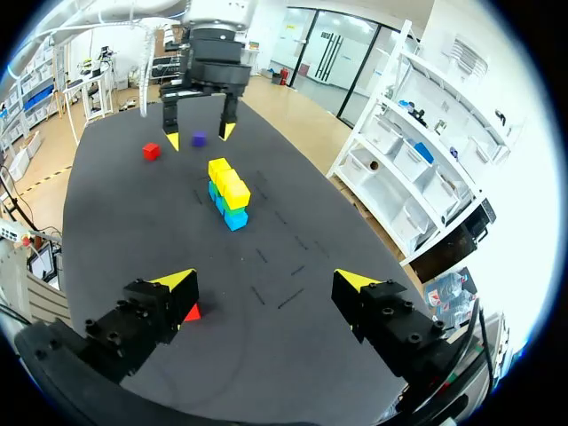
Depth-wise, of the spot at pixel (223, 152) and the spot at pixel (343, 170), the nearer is the spot at pixel (223, 152).
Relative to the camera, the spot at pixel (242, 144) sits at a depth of 20.2 in.
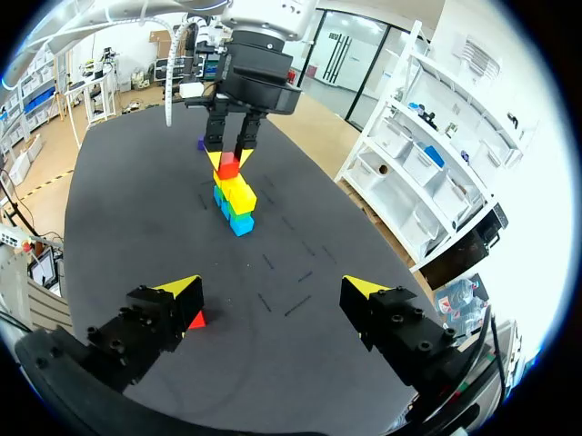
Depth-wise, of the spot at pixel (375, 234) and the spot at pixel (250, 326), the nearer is the spot at pixel (250, 326).
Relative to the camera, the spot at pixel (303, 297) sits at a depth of 11.7 in.
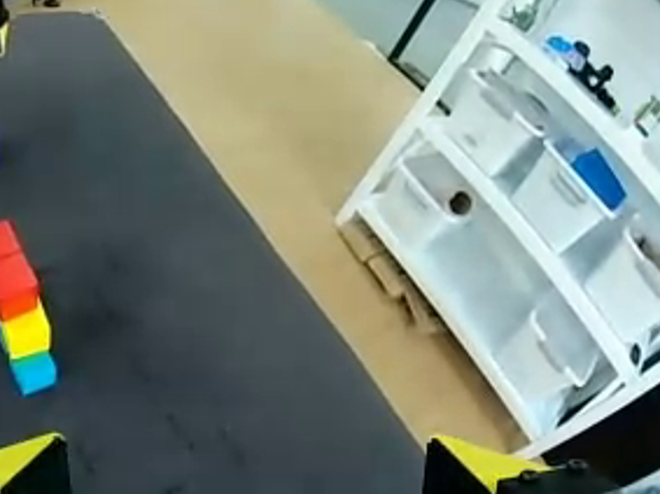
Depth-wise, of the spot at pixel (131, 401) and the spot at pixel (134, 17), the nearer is the spot at pixel (131, 401).
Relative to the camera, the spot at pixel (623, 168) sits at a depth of 60.7 in.
